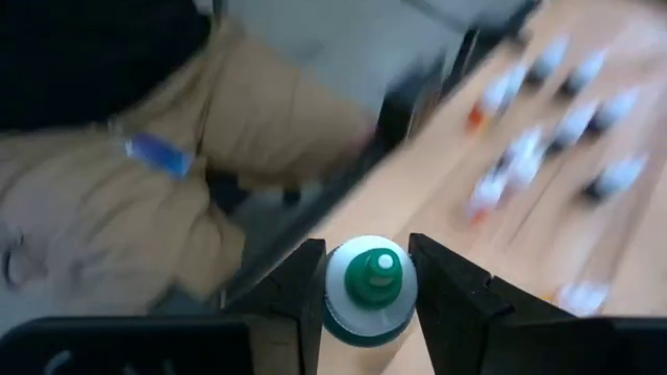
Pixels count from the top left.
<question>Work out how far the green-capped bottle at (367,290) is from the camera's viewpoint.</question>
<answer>8.6 centimeters.</answer>
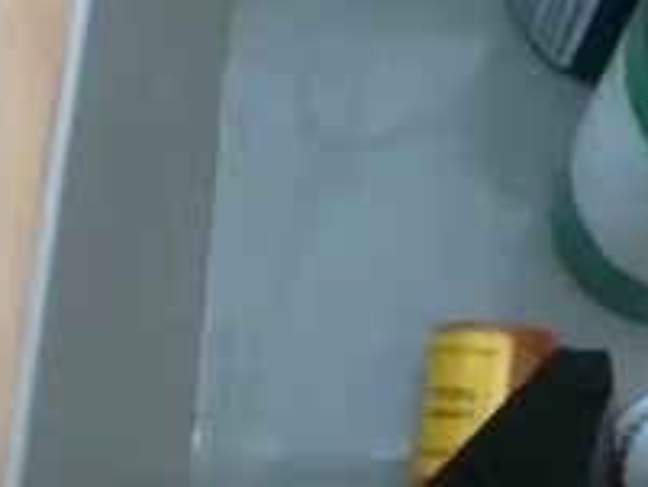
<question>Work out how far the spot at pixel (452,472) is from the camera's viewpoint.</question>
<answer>7.6 centimeters.</answer>
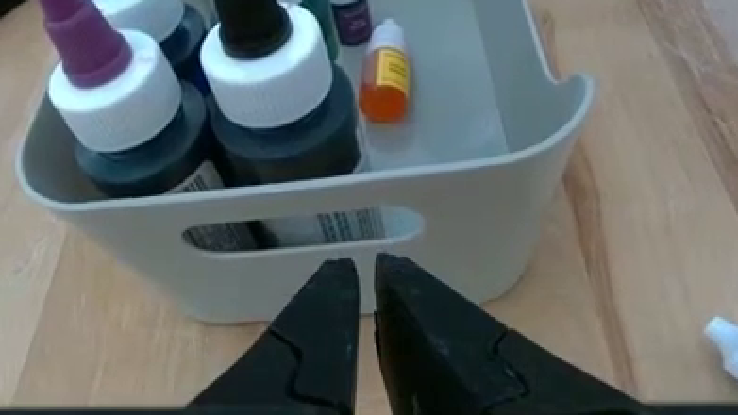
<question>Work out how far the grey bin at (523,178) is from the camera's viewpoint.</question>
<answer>13.5 centimeters.</answer>
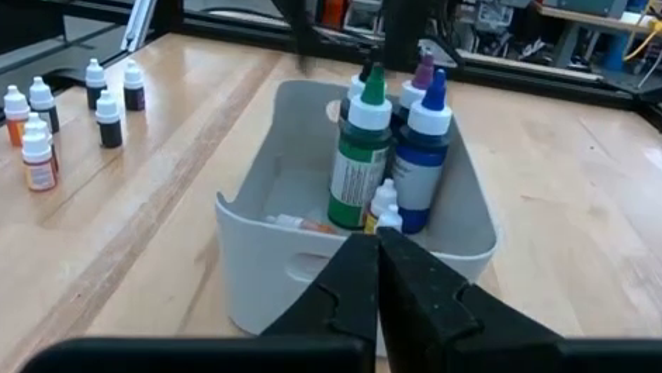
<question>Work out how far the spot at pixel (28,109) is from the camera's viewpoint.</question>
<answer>36.7 centimeters.</answer>
